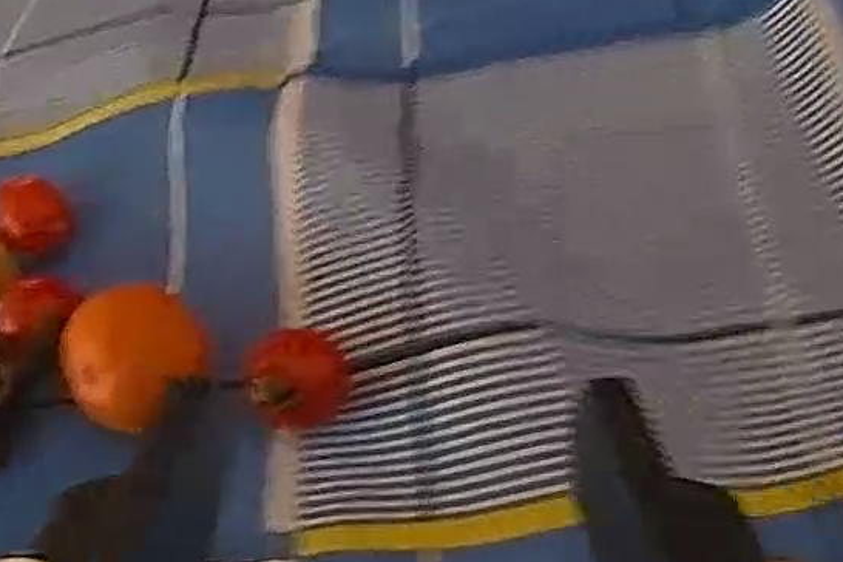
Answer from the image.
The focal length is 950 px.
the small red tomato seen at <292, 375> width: 26 mm
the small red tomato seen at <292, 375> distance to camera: 223 mm
